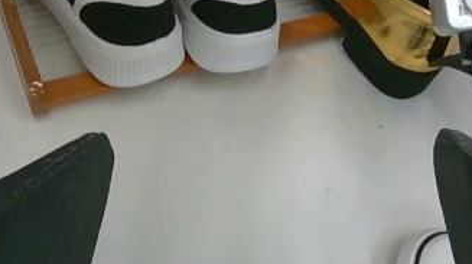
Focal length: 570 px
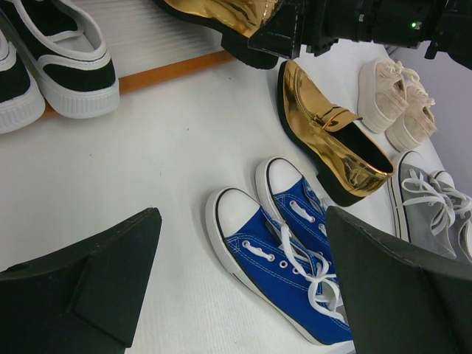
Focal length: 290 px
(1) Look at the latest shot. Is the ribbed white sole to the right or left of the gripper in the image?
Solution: left
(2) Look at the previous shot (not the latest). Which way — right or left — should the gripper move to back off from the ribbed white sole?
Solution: right
